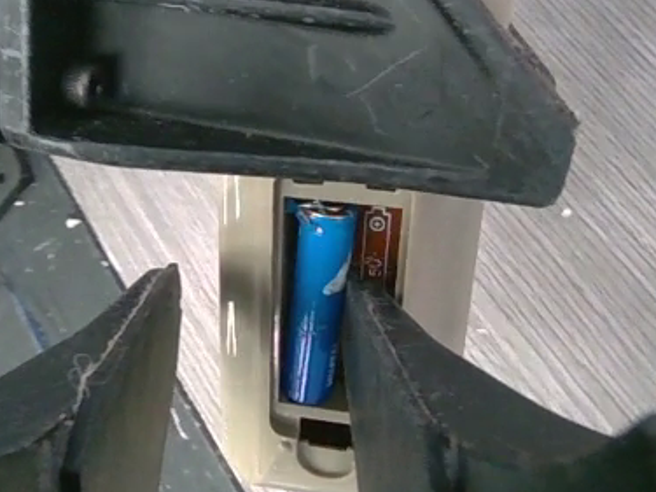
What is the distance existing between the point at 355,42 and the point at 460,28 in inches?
0.58

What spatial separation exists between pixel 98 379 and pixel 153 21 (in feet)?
0.17

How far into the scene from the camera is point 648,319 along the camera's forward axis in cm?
24.5

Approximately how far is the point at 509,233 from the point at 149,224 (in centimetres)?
16.1

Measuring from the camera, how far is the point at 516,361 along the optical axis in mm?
264

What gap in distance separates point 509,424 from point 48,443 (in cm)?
4.5

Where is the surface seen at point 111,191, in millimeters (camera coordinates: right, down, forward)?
(-103, -26, 349)

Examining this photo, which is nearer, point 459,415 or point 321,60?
point 459,415

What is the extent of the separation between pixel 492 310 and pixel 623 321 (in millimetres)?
42

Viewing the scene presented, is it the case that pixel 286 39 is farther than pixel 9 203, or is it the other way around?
pixel 9 203

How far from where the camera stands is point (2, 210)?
37.7cm

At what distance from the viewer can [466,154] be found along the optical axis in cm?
11.3

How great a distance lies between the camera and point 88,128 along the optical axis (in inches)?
4.19

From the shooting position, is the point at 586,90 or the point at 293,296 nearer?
the point at 293,296

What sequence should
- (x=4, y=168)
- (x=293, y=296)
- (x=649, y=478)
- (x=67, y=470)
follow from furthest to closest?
(x=4, y=168)
(x=293, y=296)
(x=67, y=470)
(x=649, y=478)

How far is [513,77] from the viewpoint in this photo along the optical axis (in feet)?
0.35

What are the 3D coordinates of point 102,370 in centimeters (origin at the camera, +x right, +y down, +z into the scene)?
(-2.8, 1.5, 9.2)

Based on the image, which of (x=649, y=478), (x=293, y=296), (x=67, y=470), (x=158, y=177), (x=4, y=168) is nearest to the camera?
(x=649, y=478)

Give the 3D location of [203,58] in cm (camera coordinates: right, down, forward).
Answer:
(-1.9, -2.8, 10.9)

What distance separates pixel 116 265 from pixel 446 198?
247 mm

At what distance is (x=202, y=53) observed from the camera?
0.11 meters

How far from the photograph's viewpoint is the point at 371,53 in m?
0.11

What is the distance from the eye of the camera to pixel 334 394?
0.15m
